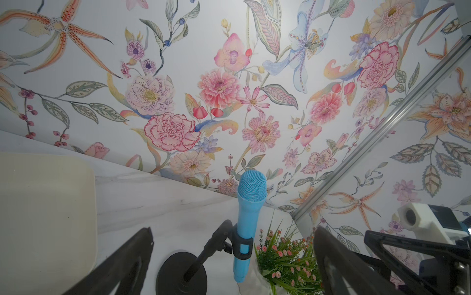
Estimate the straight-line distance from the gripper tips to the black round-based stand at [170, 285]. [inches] Distance from the claw tips to the black round-based stand at [170, 285] is estimated at 13.5 in.
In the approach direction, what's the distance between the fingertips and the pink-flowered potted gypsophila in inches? Moving straight along its axis, the tool tip reaches the level of the pink-flowered potted gypsophila after 5.6 in.
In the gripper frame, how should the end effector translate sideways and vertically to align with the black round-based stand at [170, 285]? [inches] To line the gripper up with the black round-based stand at [170, 285] in its own frame, it should move 4.9 in left and 11.8 in down.
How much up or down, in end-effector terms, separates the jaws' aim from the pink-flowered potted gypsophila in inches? In the eye-in-hand camera, the up/down gap between the gripper's aim and the pink-flowered potted gypsophila is 11.7 in down.
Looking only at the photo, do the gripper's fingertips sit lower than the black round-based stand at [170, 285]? No.
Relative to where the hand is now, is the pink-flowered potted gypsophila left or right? Compared with the jaws, the pink-flowered potted gypsophila is off to the right.
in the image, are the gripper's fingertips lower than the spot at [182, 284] No.
